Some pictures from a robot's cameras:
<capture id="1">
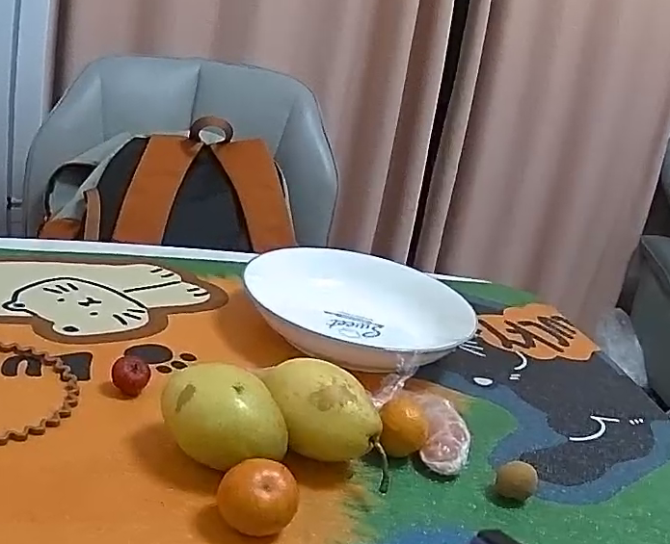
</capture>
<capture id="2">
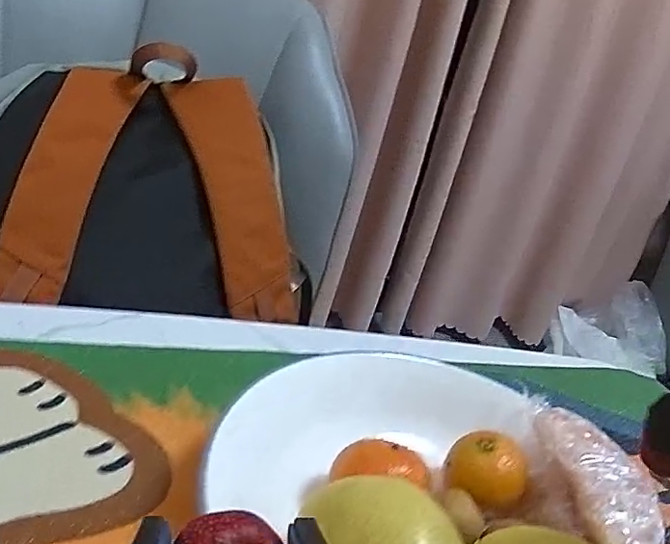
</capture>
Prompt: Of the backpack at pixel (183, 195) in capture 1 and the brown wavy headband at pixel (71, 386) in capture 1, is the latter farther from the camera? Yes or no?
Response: No

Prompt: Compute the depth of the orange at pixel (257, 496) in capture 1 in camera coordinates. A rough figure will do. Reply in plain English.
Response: From the lens, the orange at pixel (257, 496) in capture 1 is about 36 cm away.

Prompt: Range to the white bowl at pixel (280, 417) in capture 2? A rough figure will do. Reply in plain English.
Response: The white bowl at pixel (280, 417) in capture 2 is at a depth of 30 cm.

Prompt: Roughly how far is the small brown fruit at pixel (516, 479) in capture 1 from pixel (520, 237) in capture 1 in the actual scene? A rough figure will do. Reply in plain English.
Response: The straight-line distance between the small brown fruit at pixel (516, 479) in capture 1 and pixel (520, 237) in capture 1 is 175 cm.

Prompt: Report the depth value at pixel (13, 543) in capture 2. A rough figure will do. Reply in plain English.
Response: Pixel (13, 543) in capture 2 sits 24 cm from the camera.

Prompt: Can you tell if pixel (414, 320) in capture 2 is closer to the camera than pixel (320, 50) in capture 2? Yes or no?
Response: No

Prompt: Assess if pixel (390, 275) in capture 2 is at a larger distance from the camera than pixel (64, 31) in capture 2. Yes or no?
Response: Yes

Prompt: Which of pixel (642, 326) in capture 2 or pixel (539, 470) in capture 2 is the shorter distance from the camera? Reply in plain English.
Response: Comparing pixel (642, 326) in capture 2 with pixel (539, 470) in capture 2, the nearer to the camera is pixel (539, 470) in capture 2.

